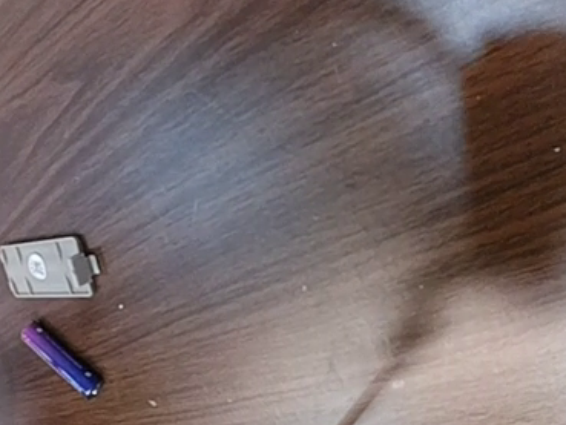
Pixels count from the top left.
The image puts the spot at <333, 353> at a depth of 6 inches.
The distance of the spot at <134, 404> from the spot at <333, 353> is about 4 inches.
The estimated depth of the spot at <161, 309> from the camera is 7 inches.
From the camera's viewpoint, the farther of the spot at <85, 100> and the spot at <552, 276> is the spot at <85, 100>.
